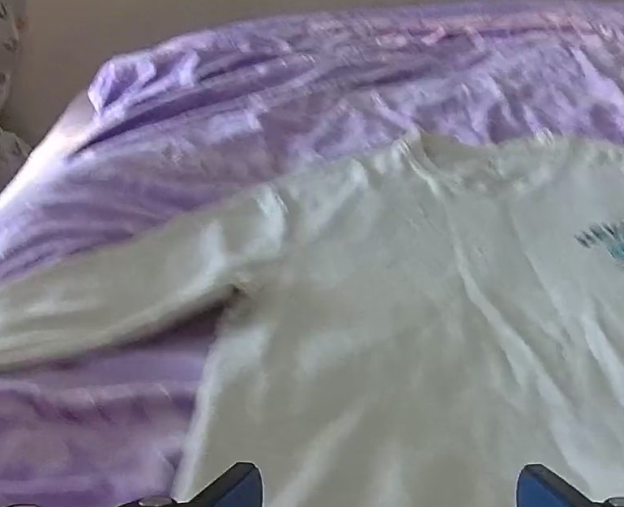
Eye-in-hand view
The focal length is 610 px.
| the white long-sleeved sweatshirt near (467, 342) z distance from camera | 417 millimeters |
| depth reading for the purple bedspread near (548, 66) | 922 millimeters |
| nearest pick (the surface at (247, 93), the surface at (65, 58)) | the surface at (247, 93) |
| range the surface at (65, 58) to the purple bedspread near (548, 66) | 1664 millimeters |
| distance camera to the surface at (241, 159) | 695 millimeters |
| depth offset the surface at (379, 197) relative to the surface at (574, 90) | -212 millimeters |
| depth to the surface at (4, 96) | 1847 millimeters |
